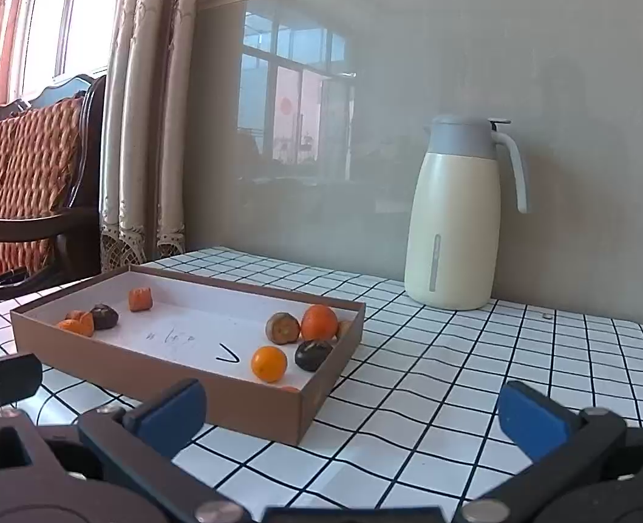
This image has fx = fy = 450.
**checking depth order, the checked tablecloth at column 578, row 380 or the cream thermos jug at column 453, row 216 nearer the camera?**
the checked tablecloth

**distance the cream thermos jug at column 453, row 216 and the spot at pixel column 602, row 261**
265 millimetres

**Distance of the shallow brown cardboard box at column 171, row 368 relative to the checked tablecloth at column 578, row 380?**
405 millimetres

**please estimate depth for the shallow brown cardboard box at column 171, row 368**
335 millimetres

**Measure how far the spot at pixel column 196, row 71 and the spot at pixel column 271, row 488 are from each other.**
938 millimetres

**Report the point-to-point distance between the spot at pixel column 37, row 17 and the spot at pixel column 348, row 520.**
2337 millimetres

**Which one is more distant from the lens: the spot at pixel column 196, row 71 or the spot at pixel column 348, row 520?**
the spot at pixel column 196, row 71

